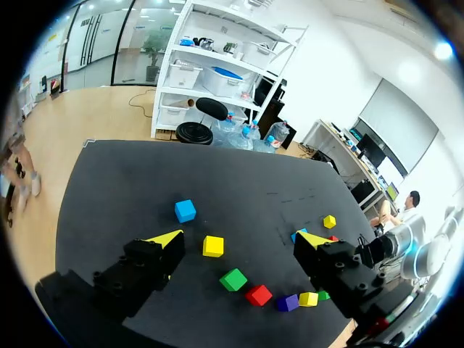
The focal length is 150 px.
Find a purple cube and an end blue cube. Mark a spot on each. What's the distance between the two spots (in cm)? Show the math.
Purple cube: pixel (287, 304), depth ≈ 19.7 cm
End blue cube: pixel (185, 212), depth ≈ 25.6 cm
Difference in the image plane ≈ 25.1 cm
Depth difference = 25.6 − 19.7 = 5.9 cm
Straight-line distance = √(difference in the image plane² + depth difference²) = √(25.1² + 5.9²) = 25.8 cm
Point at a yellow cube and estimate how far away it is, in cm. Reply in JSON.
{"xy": [213, 244], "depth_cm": 23.7}
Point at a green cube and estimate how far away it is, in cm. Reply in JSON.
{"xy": [234, 279], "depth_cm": 20.7}
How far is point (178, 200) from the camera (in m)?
0.30
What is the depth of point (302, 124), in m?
2.63
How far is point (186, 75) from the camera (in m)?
1.07
